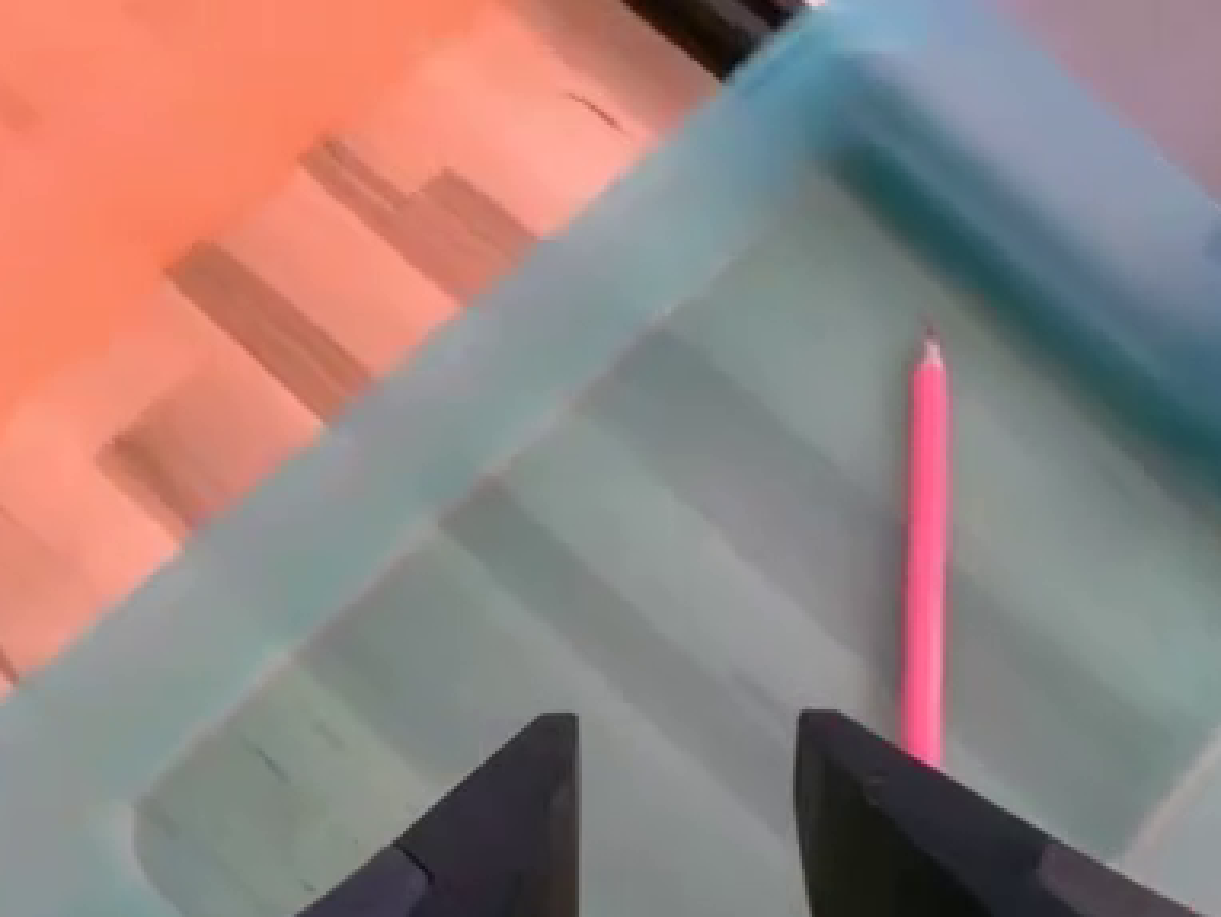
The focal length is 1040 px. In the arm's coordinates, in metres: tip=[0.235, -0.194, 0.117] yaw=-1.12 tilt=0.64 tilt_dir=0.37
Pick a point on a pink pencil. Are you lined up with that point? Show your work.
Pink pencil: at (922, 547)
Where the gripper would land, going straight down: (616, 814)
Offset right in the picture ≈ 0.074 m
Offset up in the picture ≈ 0.063 m
Picture right, in the arm's axes = (cos(yaw), sin(yaw)) = (cos(-1.12), sin(-1.12)) = (0.436, -0.900)
Picture up, in the arm's axes = (-sin(yaw), cos(yaw)) = (0.900, 0.436)
Move = offset right × picture right + offset up × picture up = 0.074 × (0.436, -0.900) + 0.063 × (0.900, 0.436) = (0.089, -0.039) m
Goal = tip + move = (0.235, -0.194) + (0.089, -0.039) = (0.324, -0.233) m
Distance to move = √(0.089² + (-0.039)²) = 0.097 m
Lined up (within 0.02 m)? 0.097 ≥ 0.02, so no
